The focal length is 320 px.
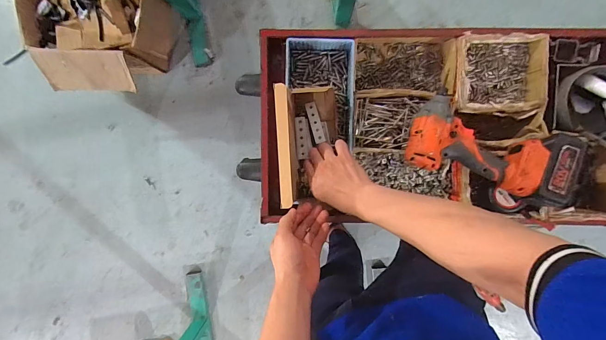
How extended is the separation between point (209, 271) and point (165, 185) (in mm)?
391

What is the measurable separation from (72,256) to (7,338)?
17.45 inches

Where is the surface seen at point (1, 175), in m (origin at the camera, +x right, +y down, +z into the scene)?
(-1.192, 0.023, 1.277)

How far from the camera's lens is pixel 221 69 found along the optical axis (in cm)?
126.9

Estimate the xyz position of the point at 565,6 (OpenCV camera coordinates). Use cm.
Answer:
(104.1, -64.8, 128.2)

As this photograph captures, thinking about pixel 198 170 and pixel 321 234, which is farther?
pixel 198 170

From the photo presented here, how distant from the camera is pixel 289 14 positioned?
1.252 m

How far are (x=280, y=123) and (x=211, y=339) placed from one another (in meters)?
1.137

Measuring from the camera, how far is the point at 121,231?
130.1 cm

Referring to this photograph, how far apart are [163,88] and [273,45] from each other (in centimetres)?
82.9

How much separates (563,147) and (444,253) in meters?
0.319

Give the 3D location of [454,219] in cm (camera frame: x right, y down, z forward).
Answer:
(16.1, 5.2, 34.4)

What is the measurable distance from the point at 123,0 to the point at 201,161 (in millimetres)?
593

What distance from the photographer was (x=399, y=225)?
42.4 cm

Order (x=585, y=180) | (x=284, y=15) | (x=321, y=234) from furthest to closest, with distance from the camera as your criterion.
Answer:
(x=284, y=15) → (x=585, y=180) → (x=321, y=234)

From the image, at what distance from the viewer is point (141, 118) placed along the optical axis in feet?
4.230

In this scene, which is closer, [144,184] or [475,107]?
[475,107]

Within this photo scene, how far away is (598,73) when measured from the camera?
580 millimetres

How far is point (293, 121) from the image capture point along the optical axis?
23.39 inches

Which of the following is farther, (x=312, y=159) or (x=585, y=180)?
(x=585, y=180)

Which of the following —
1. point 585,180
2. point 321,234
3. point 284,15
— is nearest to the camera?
point 321,234

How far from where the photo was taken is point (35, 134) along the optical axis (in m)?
1.304

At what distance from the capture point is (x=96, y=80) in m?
1.053
